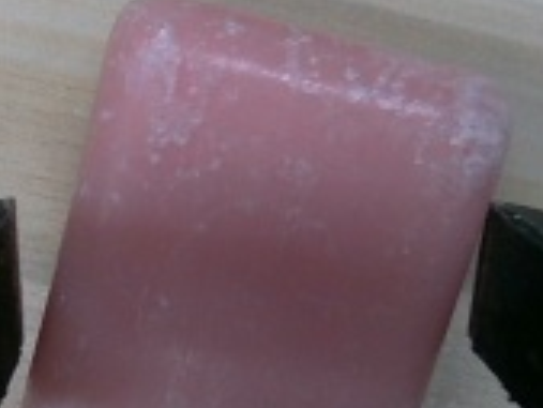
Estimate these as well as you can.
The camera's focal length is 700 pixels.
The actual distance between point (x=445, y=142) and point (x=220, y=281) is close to 3cm.
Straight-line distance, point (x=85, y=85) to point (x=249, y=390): 6cm.
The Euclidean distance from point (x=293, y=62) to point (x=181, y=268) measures 3cm.
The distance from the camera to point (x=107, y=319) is 9cm.
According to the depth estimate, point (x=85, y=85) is 11cm from the camera.
